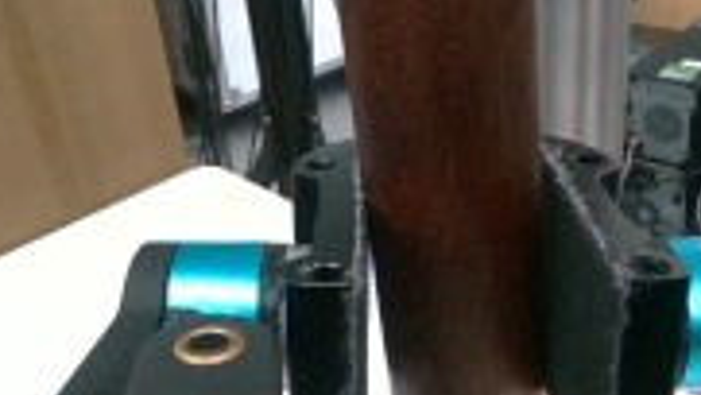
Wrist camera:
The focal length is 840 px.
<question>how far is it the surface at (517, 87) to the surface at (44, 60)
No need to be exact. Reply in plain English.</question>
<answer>The estimated distance from the surface at (44, 60) to the surface at (517, 87) is 2087 mm.</answer>
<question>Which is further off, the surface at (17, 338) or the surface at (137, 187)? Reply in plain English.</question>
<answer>Of the surface at (17, 338) and the surface at (137, 187), the camera is farther from the surface at (137, 187).</answer>
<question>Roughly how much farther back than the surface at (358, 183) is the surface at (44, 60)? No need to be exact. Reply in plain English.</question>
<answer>From the viewpoint, the surface at (44, 60) is farther than the surface at (358, 183) by approximately 1910 mm.</answer>
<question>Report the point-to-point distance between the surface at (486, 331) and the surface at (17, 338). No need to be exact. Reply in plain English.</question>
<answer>The actual distance between the surface at (486, 331) and the surface at (17, 338) is close to 612 mm.</answer>
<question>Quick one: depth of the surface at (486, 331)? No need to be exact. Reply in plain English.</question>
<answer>The surface at (486, 331) sits 93 mm from the camera.</answer>
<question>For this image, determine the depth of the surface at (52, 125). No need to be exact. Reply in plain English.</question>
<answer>The z-distance from the camera to the surface at (52, 125) is 2067 mm.</answer>
